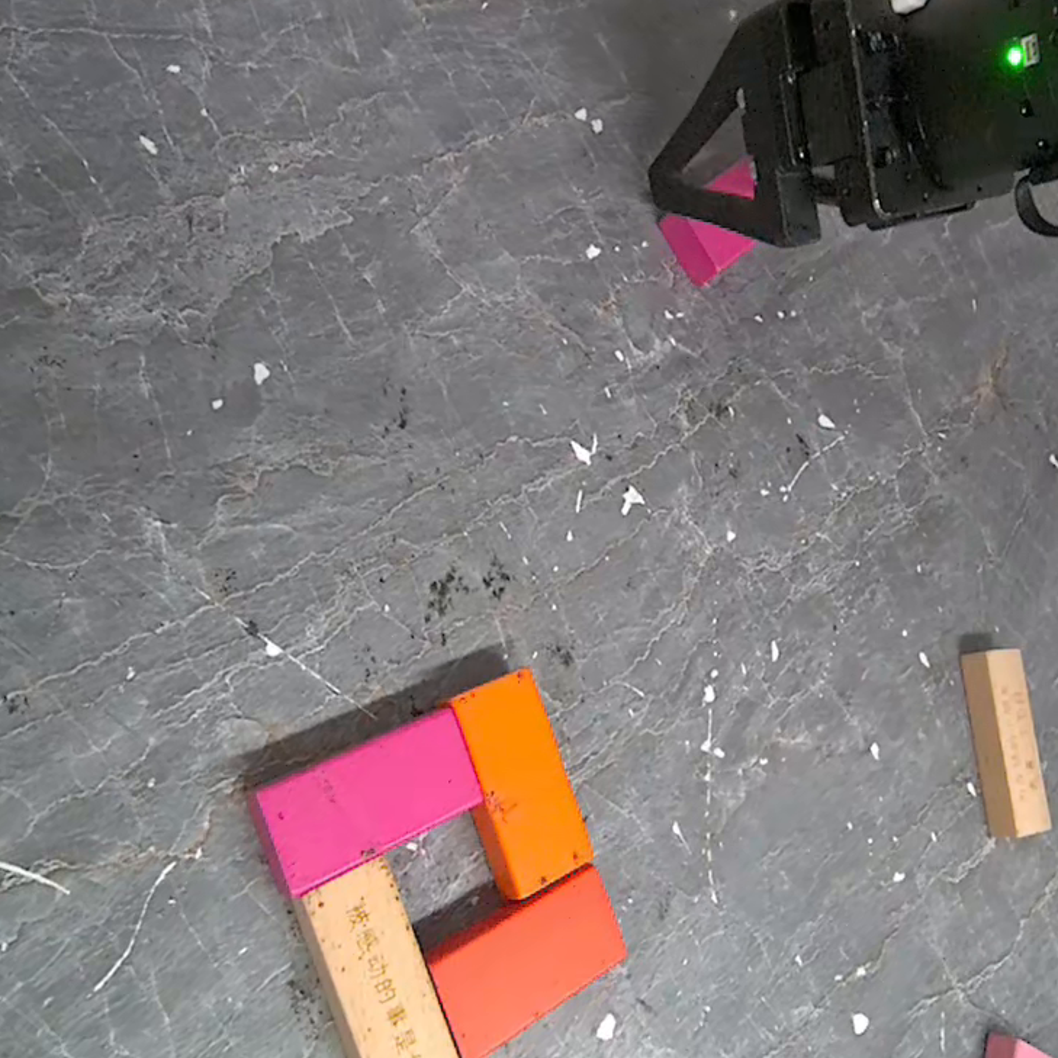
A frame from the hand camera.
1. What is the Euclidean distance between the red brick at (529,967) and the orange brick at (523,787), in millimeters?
49
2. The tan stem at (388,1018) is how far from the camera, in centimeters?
26.4
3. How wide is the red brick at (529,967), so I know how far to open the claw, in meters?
0.034
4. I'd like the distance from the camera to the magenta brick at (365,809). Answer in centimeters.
26.9
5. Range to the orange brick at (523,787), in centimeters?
29.6
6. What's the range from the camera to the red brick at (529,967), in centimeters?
28.7
